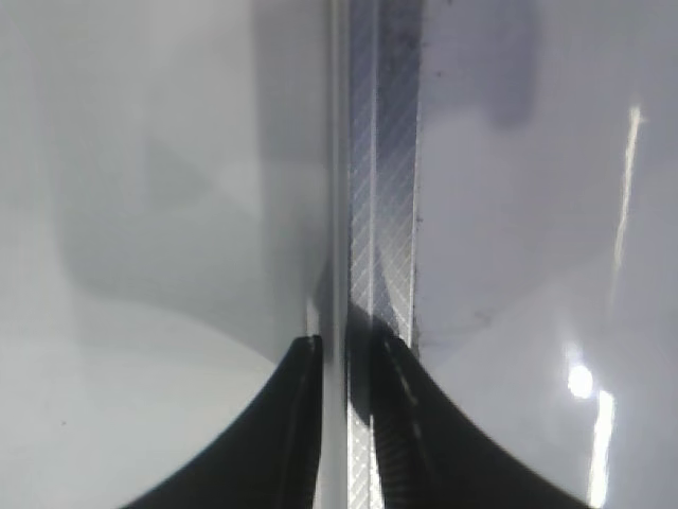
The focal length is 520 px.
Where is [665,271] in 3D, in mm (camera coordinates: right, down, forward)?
(80, 8, 129)

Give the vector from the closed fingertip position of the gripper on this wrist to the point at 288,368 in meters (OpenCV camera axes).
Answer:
(-0.012, -0.007, -0.021)

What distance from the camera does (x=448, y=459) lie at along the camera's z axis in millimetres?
71

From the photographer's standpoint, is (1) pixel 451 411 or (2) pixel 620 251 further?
(2) pixel 620 251

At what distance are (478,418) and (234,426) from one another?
0.070 m

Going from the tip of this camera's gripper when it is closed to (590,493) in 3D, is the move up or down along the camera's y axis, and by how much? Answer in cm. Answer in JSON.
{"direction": "down", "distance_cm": 3.7}

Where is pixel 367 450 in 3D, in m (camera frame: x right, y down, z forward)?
(0.006, 0.049, 0.121)

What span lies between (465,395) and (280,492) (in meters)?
0.073

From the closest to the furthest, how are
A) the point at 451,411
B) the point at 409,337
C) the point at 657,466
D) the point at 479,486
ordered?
the point at 479,486 < the point at 451,411 < the point at 409,337 < the point at 657,466

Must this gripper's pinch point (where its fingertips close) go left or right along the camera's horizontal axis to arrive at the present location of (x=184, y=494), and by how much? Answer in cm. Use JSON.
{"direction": "left", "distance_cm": 2.1}

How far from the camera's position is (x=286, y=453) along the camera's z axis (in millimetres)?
73

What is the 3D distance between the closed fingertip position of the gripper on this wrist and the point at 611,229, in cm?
7.0

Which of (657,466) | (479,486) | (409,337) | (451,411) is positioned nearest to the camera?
(479,486)

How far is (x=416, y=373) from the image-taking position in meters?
0.097

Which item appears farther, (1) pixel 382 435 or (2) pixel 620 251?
(2) pixel 620 251

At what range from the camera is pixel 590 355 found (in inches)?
5.19

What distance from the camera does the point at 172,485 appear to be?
0.215ft

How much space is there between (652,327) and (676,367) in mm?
15

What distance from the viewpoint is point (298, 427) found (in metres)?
0.081

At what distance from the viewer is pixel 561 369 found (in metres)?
0.131

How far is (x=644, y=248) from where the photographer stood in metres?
0.127

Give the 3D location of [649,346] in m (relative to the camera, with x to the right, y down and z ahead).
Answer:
(0.079, 0.028, 0.134)

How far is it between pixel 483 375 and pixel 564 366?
2.2cm

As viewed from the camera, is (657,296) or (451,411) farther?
(657,296)

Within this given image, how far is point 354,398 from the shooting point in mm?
119

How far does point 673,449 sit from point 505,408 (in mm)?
54
